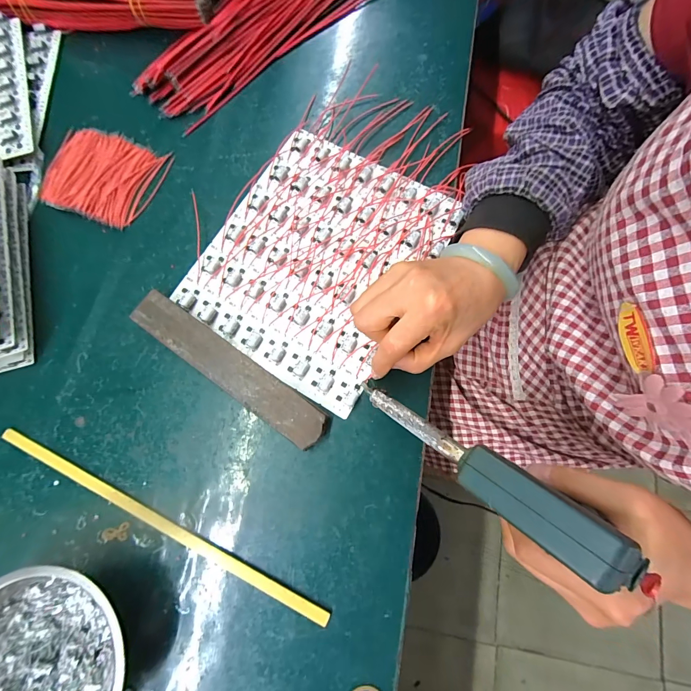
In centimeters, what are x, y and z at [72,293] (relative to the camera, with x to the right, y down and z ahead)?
(-26.8, -5.1, 32.8)

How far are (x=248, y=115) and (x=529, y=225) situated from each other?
32.5 centimetres

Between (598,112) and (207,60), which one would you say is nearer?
(598,112)

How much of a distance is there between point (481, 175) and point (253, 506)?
1.118ft

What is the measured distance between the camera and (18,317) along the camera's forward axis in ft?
1.003

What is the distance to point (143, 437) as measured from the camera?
0.961ft

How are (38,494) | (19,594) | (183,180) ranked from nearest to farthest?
1. (19,594)
2. (38,494)
3. (183,180)

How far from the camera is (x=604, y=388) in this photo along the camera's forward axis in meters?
0.235

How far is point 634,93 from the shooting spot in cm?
23.9

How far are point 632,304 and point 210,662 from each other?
14.79 inches

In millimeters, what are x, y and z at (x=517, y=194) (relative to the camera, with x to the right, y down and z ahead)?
(139, -122, 270)

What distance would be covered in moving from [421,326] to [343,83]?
32.1 centimetres

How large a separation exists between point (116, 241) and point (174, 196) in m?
0.074

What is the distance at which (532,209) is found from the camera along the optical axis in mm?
270

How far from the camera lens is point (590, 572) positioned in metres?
0.154

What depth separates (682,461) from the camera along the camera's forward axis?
7.21 inches

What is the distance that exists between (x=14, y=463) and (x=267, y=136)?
1.316ft

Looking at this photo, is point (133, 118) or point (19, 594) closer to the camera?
point (19, 594)

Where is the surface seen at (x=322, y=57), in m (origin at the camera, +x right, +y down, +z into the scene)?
(-0.027, -0.337, 0.390)

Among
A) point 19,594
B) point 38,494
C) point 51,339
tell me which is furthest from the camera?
point 51,339

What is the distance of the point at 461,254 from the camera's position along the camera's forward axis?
26.5 centimetres

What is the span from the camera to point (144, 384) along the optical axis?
304 mm
